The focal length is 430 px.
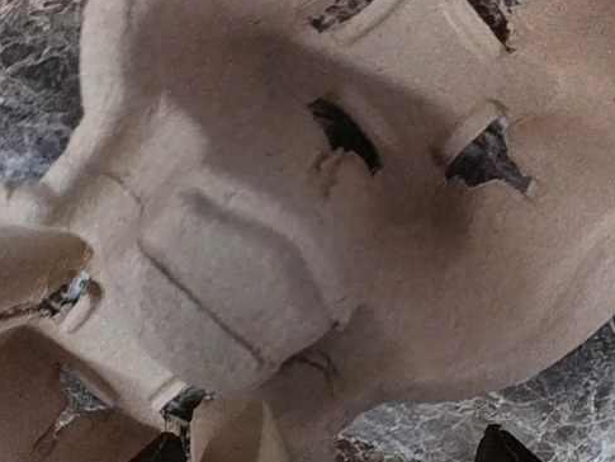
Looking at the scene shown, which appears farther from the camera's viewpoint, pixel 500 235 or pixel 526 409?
pixel 526 409

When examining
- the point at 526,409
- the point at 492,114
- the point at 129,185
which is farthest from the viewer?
the point at 526,409

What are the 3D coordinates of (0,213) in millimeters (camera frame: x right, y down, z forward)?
(-55, -3, 65)

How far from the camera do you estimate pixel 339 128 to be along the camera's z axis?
0.096 meters

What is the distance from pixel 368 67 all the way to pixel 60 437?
0.137m

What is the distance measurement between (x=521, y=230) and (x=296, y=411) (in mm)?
54

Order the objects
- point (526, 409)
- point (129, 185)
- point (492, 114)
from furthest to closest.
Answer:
1. point (526, 409)
2. point (492, 114)
3. point (129, 185)

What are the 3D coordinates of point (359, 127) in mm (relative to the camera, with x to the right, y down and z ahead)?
(12, -24, 97)

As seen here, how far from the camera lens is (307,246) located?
6.5cm

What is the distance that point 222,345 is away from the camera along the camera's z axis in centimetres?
6.7

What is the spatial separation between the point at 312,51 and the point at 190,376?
0.070 metres

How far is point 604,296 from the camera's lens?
0.215 ft

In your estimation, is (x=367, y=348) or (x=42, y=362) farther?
(x=42, y=362)

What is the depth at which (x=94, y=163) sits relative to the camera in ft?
0.203

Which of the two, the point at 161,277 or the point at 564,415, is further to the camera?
the point at 564,415

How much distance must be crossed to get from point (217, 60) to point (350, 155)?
0.037 meters

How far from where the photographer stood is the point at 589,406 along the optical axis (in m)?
0.126

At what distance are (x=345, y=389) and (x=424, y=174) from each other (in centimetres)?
5.3

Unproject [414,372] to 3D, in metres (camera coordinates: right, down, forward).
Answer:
(0.019, 0.025, 0.073)

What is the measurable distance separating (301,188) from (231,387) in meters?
0.036

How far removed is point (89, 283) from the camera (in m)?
0.108

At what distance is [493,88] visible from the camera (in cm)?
9.4

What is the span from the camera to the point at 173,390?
12.0 cm
